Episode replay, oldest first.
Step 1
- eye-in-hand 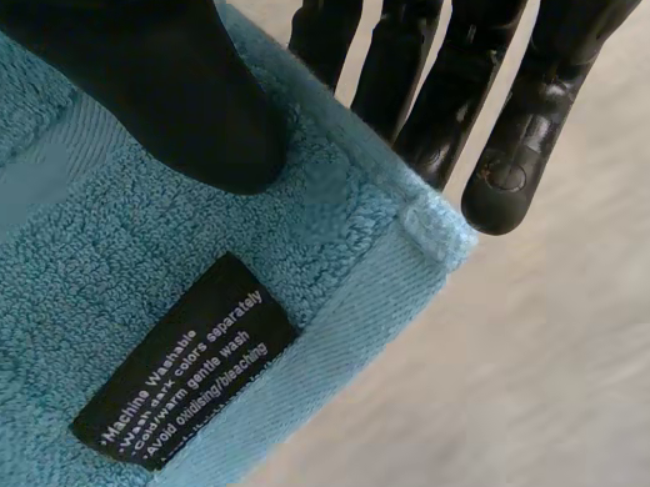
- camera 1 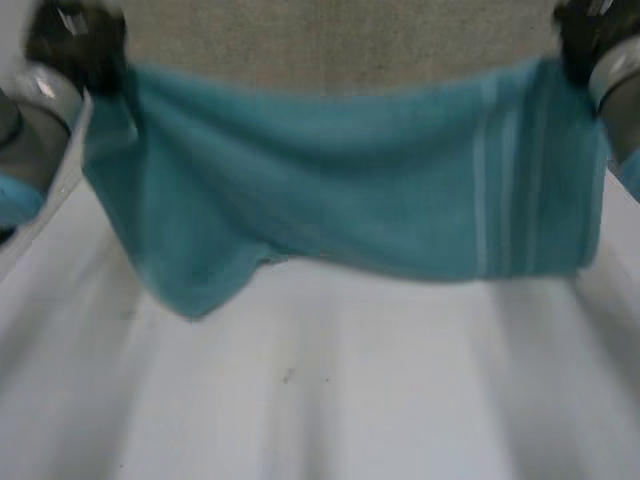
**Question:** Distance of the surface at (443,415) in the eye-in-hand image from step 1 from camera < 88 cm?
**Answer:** yes

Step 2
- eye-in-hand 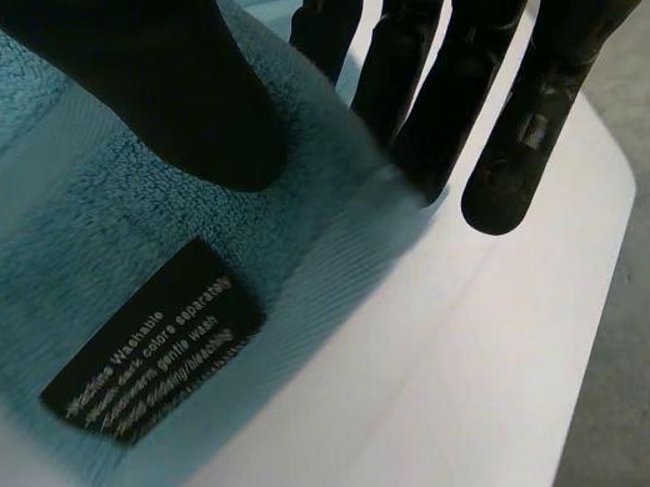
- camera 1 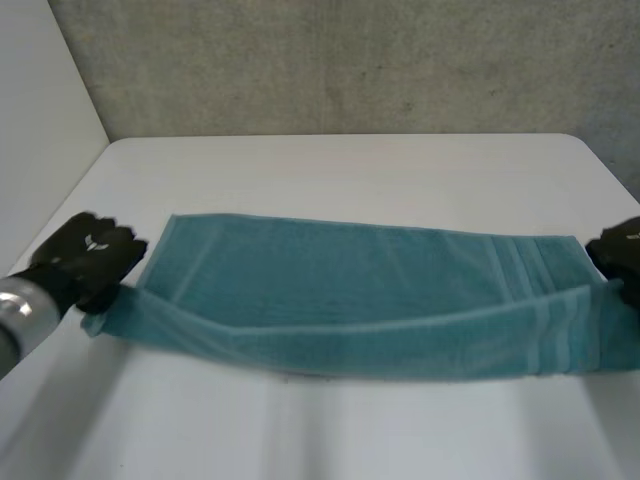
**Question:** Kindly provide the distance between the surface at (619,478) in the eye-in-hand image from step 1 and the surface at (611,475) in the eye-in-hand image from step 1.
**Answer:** 1.0 cm

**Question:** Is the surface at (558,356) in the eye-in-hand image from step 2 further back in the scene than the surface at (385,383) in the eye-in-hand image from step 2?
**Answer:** yes

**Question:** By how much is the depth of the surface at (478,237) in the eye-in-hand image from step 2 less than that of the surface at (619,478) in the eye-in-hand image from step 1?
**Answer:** 23.0 cm

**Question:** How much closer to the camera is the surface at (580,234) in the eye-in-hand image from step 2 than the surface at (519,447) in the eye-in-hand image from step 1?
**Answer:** 13.2 cm

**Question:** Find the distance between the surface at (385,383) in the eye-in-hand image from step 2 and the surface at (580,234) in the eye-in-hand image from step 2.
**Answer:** 30.3 cm

